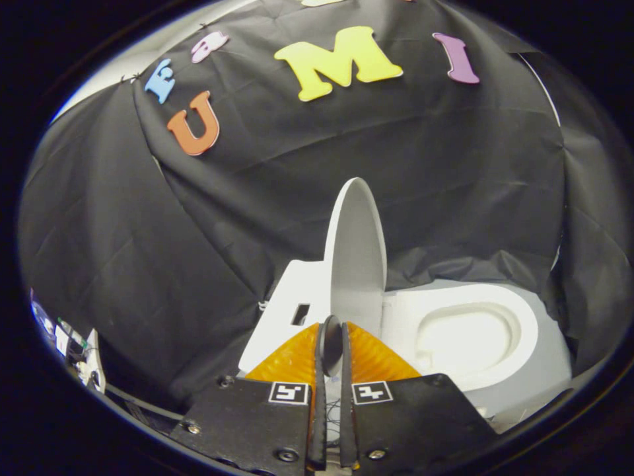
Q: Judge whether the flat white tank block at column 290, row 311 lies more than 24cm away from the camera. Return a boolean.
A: true
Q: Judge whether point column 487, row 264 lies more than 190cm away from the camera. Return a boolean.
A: false
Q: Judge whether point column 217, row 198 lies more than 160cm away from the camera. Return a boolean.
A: false
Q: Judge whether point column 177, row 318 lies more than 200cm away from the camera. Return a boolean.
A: false
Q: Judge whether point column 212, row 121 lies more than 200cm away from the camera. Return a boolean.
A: false
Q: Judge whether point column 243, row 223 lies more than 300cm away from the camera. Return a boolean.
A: false
